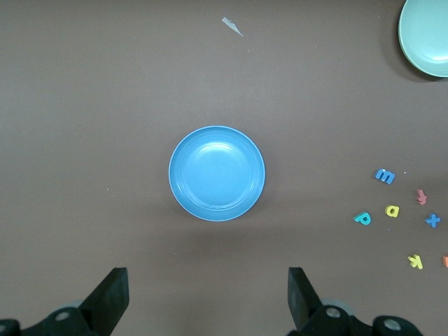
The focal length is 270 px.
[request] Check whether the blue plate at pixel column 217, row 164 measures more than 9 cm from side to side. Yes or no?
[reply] yes
